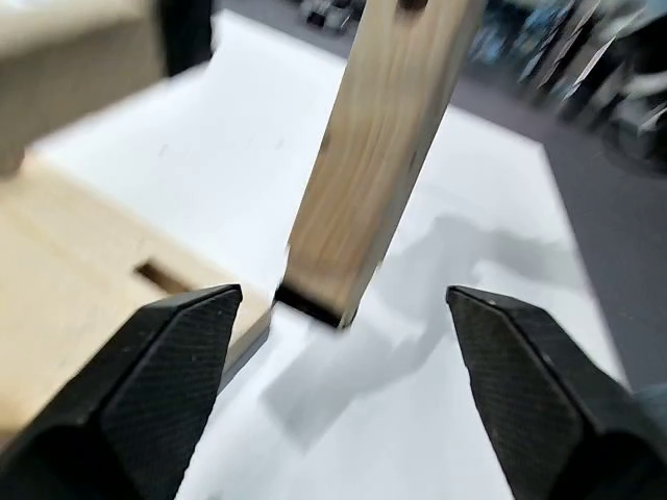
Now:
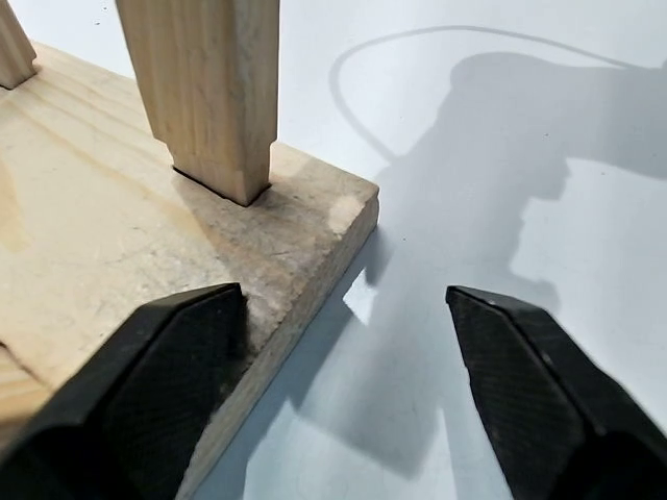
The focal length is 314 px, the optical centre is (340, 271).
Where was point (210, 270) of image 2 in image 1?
hidden
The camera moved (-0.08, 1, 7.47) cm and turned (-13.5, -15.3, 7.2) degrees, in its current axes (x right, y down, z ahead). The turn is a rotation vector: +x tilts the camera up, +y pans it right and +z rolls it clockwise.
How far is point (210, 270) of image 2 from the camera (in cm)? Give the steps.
Same point in image 1: hidden, so can't triangulate
Depth ≈ 10.3 cm
